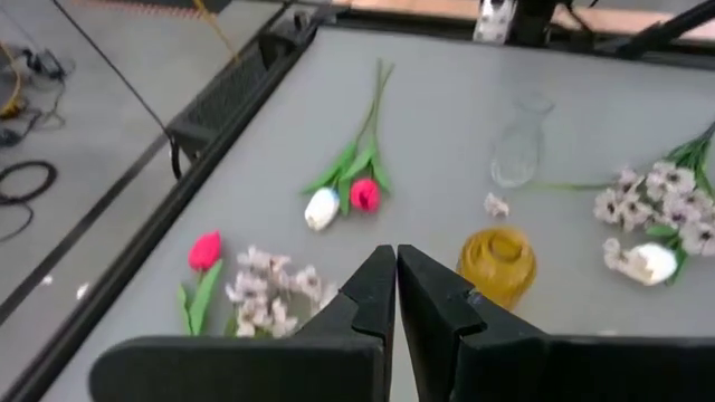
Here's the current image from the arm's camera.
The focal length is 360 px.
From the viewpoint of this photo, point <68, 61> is 232.9 cm away.
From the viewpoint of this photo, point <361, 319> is 6.4 cm away.
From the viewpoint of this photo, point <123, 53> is 233.4 cm away.
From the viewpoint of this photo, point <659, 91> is 50.1 cm away.
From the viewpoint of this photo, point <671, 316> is 32.6 cm away.
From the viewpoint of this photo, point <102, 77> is 218.8 cm away.
